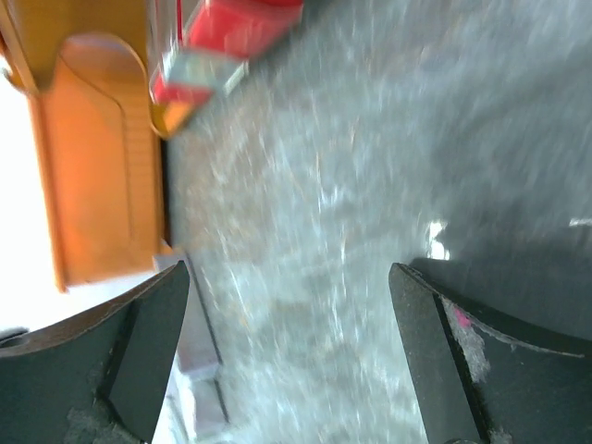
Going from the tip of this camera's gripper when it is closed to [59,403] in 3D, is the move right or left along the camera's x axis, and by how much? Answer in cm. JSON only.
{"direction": "left", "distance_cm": 4.3}

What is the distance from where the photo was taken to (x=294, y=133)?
0.713ft

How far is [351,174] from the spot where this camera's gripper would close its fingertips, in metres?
0.059

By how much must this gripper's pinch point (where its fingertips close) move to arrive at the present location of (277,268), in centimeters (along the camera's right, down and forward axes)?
(-1.0, 1.1, 10.6)

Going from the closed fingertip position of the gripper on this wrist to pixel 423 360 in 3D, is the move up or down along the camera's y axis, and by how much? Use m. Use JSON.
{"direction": "down", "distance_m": 0.023}

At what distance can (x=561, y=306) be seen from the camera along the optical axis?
0.099 meters

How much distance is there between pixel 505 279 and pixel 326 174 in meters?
0.104

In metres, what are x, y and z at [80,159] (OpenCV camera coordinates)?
(-0.289, -0.086, 0.486)

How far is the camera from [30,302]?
69.6cm

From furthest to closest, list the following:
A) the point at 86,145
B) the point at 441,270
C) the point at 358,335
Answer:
the point at 86,145 → the point at 358,335 → the point at 441,270

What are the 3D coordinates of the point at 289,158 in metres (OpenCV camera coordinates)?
(-0.003, -0.040, 0.225)

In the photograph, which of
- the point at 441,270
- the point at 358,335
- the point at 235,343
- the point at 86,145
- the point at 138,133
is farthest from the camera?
the point at 138,133

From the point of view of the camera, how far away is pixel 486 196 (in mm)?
116

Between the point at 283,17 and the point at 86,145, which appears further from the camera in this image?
the point at 86,145

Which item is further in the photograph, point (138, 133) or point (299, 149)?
point (138, 133)

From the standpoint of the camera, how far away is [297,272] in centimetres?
23.1

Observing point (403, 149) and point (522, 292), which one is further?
point (403, 149)

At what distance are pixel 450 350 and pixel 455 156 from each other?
65 millimetres

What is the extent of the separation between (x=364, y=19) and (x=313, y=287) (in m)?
0.141

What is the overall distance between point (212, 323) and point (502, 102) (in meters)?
0.381

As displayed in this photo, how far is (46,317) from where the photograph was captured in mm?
708

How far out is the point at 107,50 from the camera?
1.523ft

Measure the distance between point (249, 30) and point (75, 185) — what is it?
437 millimetres

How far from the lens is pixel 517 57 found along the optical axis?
0.103 meters

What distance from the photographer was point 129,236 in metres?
0.557

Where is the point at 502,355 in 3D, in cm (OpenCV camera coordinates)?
(4.2, 2.7, 7.1)

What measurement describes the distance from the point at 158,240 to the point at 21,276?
331 mm
